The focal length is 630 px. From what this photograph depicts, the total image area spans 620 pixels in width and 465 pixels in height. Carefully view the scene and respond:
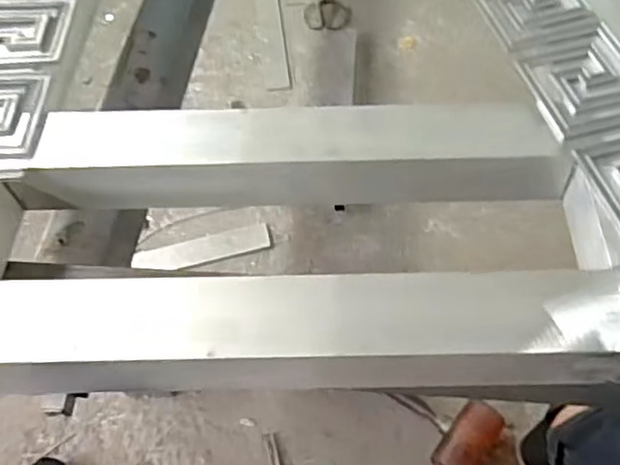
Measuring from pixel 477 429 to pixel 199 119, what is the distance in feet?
1.846

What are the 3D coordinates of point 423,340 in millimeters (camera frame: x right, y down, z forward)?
(87, 83, 486)

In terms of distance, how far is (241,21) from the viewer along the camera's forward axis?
4.884 ft

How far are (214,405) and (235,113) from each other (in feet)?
1.712

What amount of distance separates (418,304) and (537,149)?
204mm

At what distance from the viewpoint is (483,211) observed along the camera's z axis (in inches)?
44.41

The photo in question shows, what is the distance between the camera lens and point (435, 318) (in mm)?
489

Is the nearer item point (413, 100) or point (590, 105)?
point (590, 105)

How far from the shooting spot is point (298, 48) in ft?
4.678

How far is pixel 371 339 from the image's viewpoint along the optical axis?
48.6cm

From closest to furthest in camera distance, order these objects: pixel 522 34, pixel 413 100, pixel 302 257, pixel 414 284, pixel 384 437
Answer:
pixel 414 284
pixel 522 34
pixel 384 437
pixel 302 257
pixel 413 100

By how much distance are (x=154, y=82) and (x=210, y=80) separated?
1.663 feet

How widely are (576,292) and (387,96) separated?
916mm

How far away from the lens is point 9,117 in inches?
25.51

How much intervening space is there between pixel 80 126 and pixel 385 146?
29.9 cm

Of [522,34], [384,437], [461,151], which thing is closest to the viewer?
[461,151]

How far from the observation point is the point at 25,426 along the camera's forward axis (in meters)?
0.998

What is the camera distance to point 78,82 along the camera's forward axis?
1.413 m

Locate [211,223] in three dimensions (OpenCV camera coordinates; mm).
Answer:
(-179, -17, 1167)

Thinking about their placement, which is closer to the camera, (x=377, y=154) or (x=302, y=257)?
(x=377, y=154)

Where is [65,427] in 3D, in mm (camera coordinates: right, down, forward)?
(-367, 294, 1002)

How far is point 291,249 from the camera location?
3.700 feet

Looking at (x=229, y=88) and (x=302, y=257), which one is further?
(x=229, y=88)
